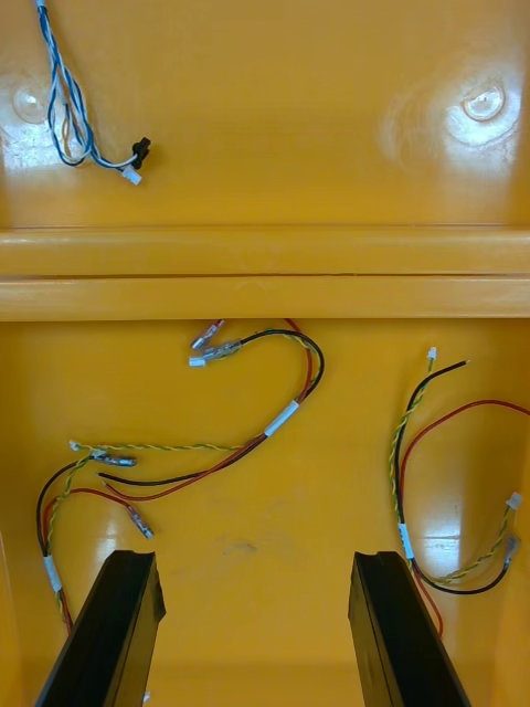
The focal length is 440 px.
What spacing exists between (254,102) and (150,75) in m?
0.048

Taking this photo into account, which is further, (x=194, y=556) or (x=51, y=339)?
(x=194, y=556)

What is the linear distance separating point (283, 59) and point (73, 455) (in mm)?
224

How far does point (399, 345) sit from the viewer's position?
8.86 inches

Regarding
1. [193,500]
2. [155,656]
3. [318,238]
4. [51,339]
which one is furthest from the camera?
[155,656]

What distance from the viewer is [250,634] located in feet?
0.878

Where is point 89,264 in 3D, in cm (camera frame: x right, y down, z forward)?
(-5.8, -3.1, 15.2)

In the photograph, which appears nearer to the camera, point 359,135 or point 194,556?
point 359,135

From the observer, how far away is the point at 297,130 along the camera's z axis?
0.200 meters

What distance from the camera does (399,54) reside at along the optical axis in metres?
0.193

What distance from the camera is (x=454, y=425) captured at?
0.235 m

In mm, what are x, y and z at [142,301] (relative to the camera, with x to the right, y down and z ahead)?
(-40, -19, 155)

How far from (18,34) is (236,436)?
0.703 ft

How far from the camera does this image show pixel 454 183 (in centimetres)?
20.6

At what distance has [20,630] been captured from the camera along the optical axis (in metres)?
0.267

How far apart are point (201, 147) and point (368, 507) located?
0.209 metres

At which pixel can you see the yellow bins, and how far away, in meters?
(486, 105), 0.198 meters

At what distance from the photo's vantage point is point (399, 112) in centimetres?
19.9
